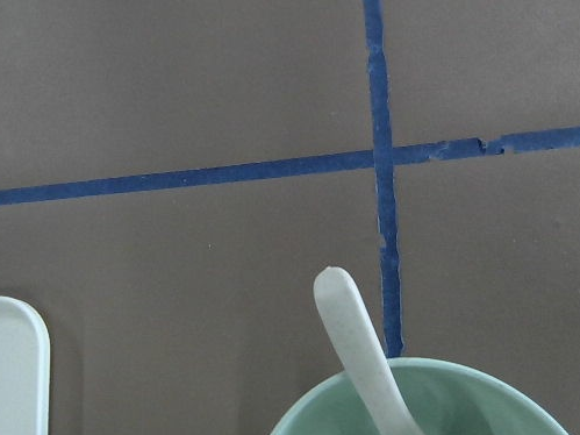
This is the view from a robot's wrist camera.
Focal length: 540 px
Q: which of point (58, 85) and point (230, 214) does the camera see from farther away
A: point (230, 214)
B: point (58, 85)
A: B: point (58, 85)
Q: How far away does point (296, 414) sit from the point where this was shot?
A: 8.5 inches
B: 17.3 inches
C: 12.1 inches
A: A: 8.5 inches
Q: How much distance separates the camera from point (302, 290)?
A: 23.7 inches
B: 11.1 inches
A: B: 11.1 inches
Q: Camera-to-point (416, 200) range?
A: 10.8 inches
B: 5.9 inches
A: A: 10.8 inches
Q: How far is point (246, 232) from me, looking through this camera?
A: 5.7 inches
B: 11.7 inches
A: B: 11.7 inches
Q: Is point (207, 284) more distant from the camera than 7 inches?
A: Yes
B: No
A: A: Yes
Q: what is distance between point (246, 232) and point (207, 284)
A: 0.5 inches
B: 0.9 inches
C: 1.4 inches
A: C: 1.4 inches
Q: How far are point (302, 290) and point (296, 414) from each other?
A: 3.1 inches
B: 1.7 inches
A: A: 3.1 inches
